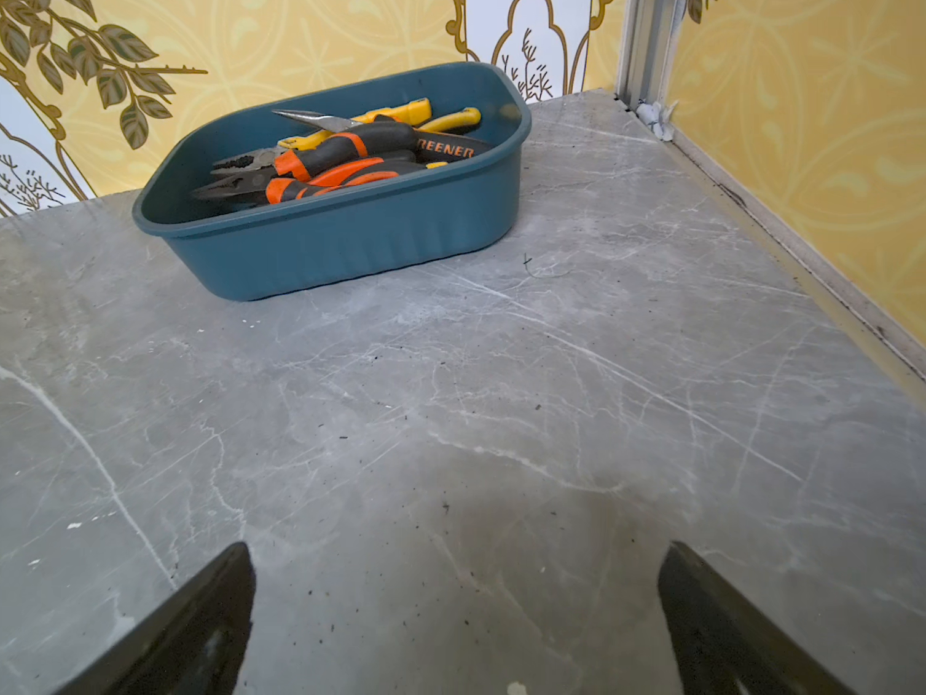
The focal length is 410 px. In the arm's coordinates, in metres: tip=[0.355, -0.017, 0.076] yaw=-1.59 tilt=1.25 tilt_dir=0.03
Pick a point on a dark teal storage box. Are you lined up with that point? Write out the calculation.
Dark teal storage box: pixel (432, 214)
Where the gripper would land if lowered straight down: (477, 636)
Gap right in the image ≈ -0.014 m
Gap up in the image ≈ 0.188 m
Image right, in the arm's axes = (cos(yaw), sin(yaw)) = (cos(-1.59), sin(-1.59)) = (-0.019, -1.000)
Image up, in the arm's axes = (-sin(yaw), cos(yaw)) = (1.000, -0.019)
Move = gap right × image right + gap up × image up = -0.014 × (-0.019, -1.000) + 0.188 × (1.000, -0.019) = (0.188, 0.010) m
New position = tip + move = (0.355, -0.017) + (0.188, 0.010) = (0.543, -0.007) m
Length of the move = √(0.188² + 0.010²) = 0.188 m
Lined up (within 0.02 m)? 0.188 ≥ 0.02, so no
